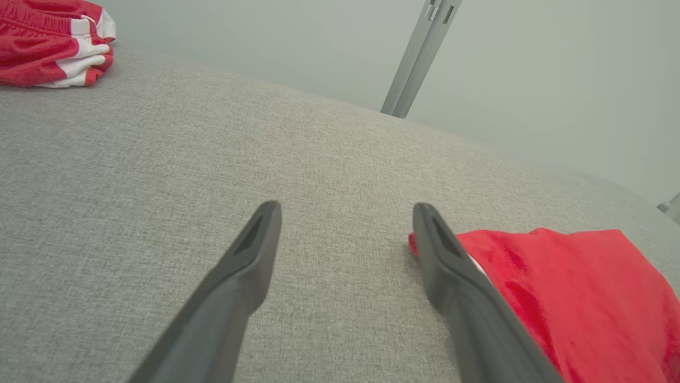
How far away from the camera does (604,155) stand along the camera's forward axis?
92.3 cm

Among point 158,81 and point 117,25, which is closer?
point 158,81

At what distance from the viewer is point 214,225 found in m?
0.205

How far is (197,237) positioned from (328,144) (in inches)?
6.47

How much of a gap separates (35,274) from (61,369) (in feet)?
0.167

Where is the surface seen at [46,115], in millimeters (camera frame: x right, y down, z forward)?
(-218, -57, 234)

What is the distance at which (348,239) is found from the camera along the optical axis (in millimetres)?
230

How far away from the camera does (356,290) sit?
0.201 metres

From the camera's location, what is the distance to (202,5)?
617mm

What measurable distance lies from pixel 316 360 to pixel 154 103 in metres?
0.253

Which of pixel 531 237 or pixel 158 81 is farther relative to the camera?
pixel 158 81

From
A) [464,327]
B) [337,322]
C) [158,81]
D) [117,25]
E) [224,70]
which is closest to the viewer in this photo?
[464,327]

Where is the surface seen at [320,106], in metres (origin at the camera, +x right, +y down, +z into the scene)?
(-0.023, -0.105, 0.400)

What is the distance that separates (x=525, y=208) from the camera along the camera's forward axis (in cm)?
34.7

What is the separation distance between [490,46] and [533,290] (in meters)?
0.676

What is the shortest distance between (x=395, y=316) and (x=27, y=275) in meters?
0.194

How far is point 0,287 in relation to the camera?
5.62 inches

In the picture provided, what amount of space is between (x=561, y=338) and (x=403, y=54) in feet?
2.137

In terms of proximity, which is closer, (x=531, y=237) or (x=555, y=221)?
(x=531, y=237)

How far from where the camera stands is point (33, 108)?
0.236 meters

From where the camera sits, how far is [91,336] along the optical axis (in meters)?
0.142

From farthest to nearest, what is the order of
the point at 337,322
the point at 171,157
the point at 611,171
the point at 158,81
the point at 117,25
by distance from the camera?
the point at 611,171 > the point at 117,25 > the point at 158,81 > the point at 171,157 > the point at 337,322

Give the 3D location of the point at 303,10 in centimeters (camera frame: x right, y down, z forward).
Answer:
(-7.2, -35.5, 63.9)
